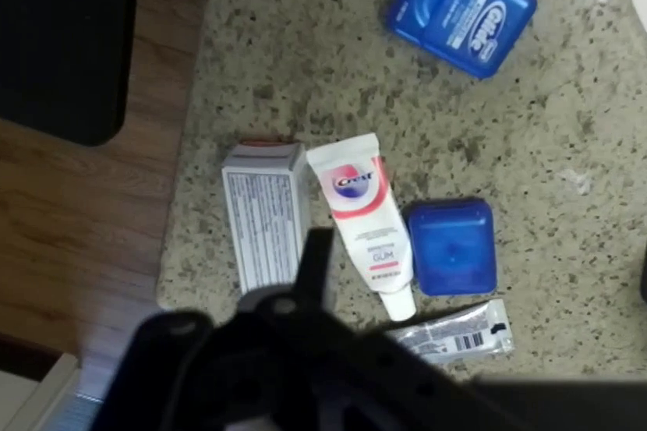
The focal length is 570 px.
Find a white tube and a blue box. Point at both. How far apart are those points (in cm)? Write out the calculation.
White tube: pixel (366, 226), depth ~ 29.4 cm
Blue box: pixel (454, 249), depth ~ 28.4 cm
Offset in the image plane ~ 4.5 cm
Depth offset = 29.4 - 28.4 = 1.0 cm
Straight-line distance = sqrt(offset in the image plane**2 + depth offset**2) = sqrt(4.5**2 + 1.0**2) = 4.6 cm
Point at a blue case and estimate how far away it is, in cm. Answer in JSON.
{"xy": [462, 8], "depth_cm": 22.7}
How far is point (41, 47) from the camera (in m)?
0.35
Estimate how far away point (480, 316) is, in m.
0.32
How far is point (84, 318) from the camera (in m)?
1.53
